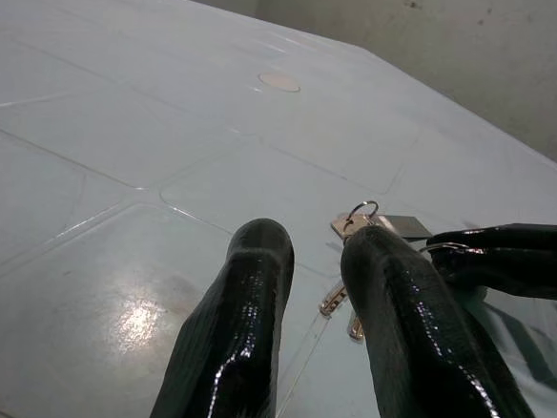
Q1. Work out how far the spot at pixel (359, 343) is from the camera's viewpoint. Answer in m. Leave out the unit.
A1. 0.161

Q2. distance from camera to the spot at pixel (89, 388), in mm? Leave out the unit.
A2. 118

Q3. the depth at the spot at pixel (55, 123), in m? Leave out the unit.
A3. 0.229

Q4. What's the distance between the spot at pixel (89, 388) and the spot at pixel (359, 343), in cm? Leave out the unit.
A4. 10.0

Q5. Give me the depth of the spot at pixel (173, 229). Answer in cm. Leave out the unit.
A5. 18.6

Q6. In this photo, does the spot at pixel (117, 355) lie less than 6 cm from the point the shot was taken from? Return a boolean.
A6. False

